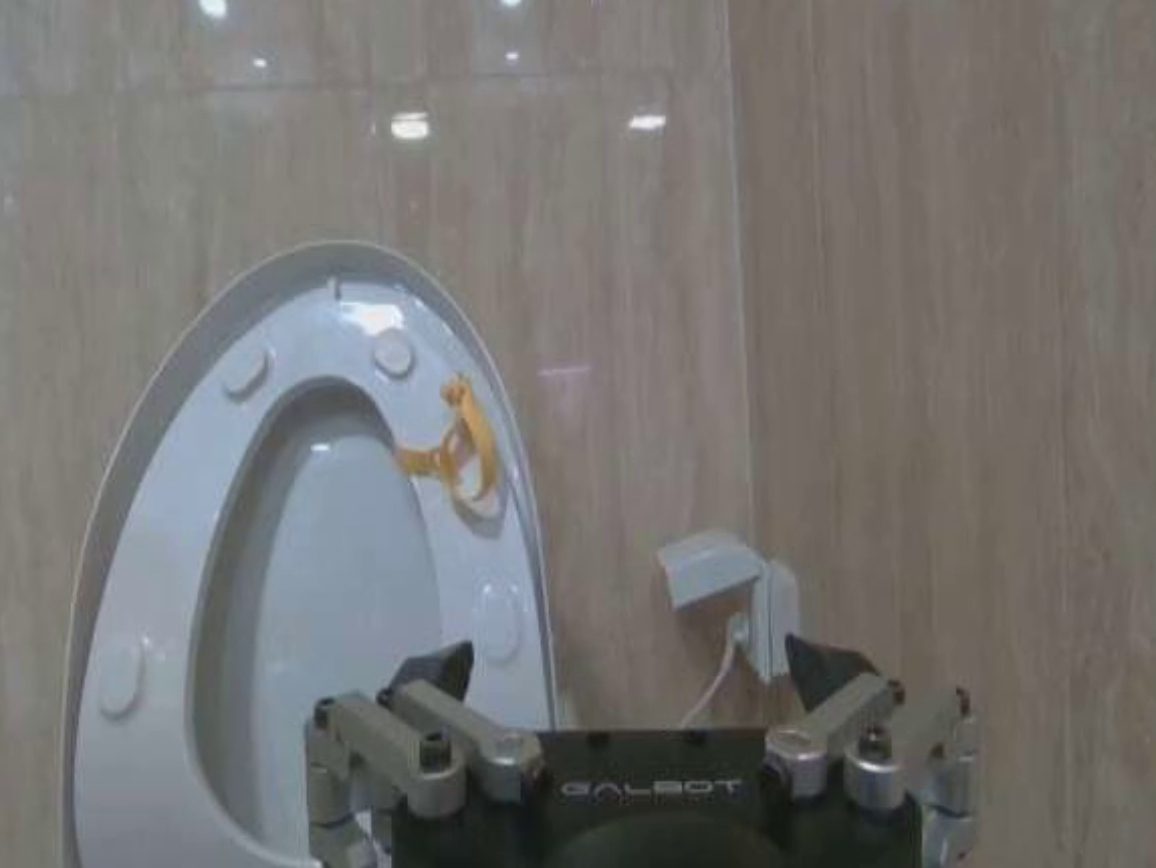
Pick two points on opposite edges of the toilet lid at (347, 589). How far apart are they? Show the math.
Real span: about 37.2 cm
Edge pixels: (77, 589), (543, 589)
Span in pixels = 543 - 77 = 466 px
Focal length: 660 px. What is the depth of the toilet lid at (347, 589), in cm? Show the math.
Depth = focal length * real span / span in pixels = 660 * 37.2 / 466 = 52.7 cm
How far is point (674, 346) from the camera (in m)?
0.891
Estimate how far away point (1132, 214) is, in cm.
32.3
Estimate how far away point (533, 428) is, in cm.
87.1
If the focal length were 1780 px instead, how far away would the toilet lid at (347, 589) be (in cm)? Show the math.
Depth = focal length * real span / span in pixels = 1780 * 37.2 / 466 = 142.1 cm
